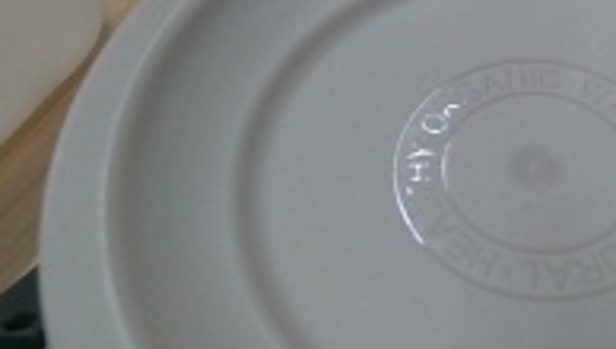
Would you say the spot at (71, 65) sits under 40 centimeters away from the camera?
yes
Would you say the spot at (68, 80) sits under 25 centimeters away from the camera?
yes
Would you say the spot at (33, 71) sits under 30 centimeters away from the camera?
yes
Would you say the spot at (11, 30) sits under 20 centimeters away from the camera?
yes
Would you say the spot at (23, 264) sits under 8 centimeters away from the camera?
no
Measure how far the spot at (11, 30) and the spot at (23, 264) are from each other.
My estimate is 5 centimeters.
